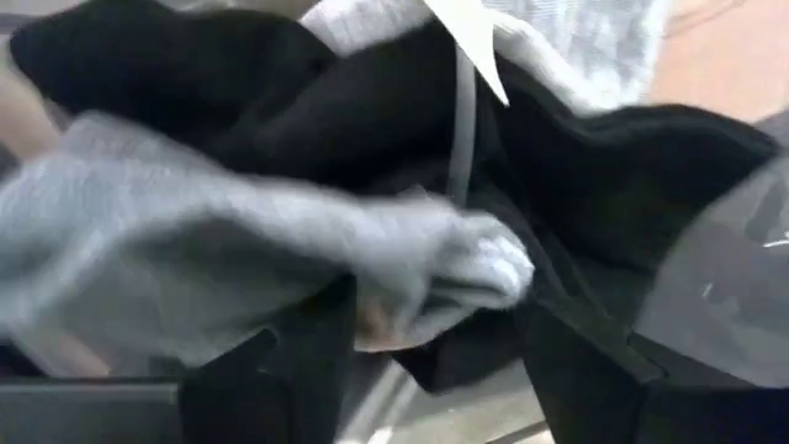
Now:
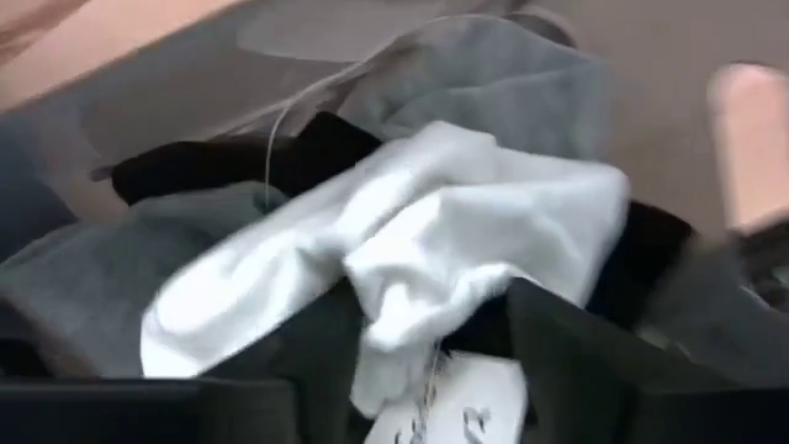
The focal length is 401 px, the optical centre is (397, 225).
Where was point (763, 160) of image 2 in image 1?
[768, 46]
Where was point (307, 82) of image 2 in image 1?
out of view
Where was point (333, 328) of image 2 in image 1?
on the gripper
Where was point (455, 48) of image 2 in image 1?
out of view
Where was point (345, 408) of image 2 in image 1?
on the gripper
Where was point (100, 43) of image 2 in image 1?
out of view
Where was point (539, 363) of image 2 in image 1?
on the gripper
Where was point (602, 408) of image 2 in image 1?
on the gripper
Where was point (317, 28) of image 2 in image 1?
out of view
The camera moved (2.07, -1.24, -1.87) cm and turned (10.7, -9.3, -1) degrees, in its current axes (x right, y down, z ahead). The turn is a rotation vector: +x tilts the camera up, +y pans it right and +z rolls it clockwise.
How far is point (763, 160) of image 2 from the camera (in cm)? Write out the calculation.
Match in image 1: (768, 46)
Lens distortion: small
With the camera's turn undone = (768, 46) rotated by (-10.7, 9.3, 1) degrees = (880, 114)
Parallax in x = 880 - 763 = 117 px
Pixels from centre = 880 - 397 = 483 px
Depth = (focal length * move right - pixels from centre * move ahead) / parallax = (401 * 2.07 - 483 * (-1.87)) / 117 = (830.07 - (-903.21)) / 117 = 1733.28 / 117 = 14.8 cm
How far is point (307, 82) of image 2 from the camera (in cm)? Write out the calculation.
Match in image 1: out of view, so can't triangulate
Depth by eye ≈ 14.4 cm
